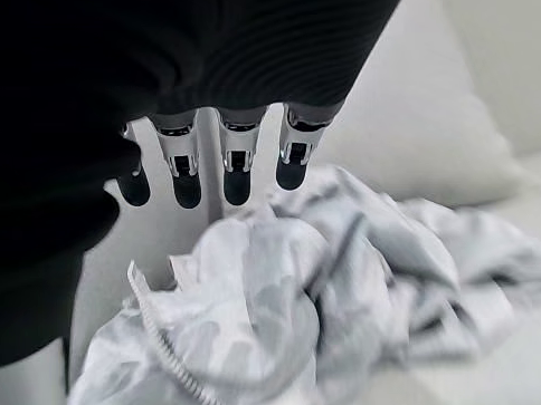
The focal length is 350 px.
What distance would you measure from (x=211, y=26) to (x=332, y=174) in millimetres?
321

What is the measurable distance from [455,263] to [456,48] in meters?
0.282

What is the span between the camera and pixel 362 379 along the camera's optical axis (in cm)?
25.7

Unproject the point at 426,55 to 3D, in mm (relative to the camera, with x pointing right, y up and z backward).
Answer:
(178, 170, -450)

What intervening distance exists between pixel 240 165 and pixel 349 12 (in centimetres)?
11.2

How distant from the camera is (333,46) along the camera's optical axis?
0.271ft

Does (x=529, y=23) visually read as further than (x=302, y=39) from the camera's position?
Yes

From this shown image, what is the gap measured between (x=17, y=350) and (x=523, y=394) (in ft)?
0.996

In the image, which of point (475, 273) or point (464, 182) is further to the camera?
point (464, 182)

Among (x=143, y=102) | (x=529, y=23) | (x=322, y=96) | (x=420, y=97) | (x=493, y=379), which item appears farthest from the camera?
(x=529, y=23)

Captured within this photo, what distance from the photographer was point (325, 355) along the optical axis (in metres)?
0.269

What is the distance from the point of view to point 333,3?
0.070m

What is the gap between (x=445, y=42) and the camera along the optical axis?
453 mm

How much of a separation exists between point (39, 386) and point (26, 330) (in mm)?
14

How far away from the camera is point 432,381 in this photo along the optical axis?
256 millimetres

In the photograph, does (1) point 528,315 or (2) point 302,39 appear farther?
(1) point 528,315

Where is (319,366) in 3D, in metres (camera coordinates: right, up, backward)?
(0.036, -0.123, -0.263)

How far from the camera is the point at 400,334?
0.268 m

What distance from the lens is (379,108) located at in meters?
0.452

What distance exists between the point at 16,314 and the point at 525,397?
0.306m

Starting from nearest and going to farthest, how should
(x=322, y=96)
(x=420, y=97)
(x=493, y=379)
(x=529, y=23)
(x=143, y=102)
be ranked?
1. (x=143, y=102)
2. (x=322, y=96)
3. (x=493, y=379)
4. (x=420, y=97)
5. (x=529, y=23)

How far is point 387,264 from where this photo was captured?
304 mm

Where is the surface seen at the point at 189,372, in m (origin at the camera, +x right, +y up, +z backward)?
(-0.056, -0.118, -0.233)
